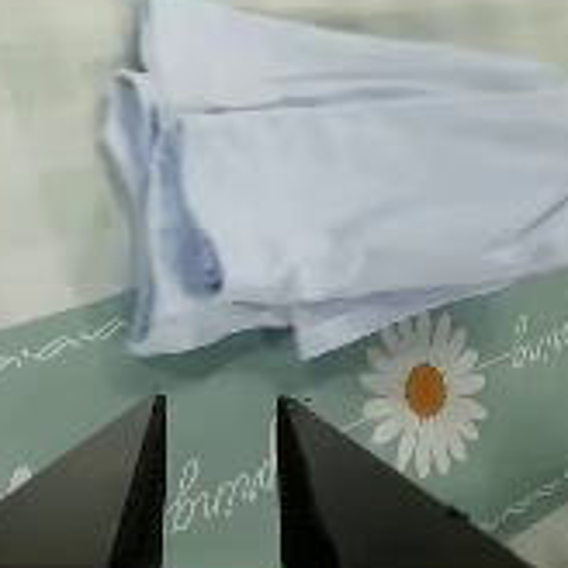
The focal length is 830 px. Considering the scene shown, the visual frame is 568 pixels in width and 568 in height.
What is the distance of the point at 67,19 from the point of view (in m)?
0.487

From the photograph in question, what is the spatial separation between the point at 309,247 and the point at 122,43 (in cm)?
16.9

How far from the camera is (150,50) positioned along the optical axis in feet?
1.687

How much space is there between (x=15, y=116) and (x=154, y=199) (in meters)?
0.092

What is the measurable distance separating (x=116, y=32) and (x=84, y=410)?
0.228m

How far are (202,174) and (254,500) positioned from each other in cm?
20.5

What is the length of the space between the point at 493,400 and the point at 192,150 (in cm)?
30.4

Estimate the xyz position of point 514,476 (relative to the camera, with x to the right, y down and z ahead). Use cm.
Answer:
(17.6, 14.7, 64.7)

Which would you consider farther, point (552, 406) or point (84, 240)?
point (552, 406)

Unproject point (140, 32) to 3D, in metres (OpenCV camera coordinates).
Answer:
(-0.089, -0.156, 0.513)

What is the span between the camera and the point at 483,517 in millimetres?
624

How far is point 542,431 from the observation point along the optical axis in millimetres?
669

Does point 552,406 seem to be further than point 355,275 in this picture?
Yes

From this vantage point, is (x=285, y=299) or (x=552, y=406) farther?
(x=552, y=406)

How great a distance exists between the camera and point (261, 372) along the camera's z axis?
53.3 cm

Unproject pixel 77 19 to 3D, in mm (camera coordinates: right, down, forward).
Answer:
(-122, -158, 490)

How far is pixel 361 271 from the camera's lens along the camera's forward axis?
50.5 centimetres

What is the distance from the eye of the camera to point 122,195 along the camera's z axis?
0.493m

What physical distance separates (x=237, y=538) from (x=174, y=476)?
58 mm

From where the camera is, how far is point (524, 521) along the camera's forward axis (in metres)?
0.647

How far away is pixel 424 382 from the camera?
1.994 feet
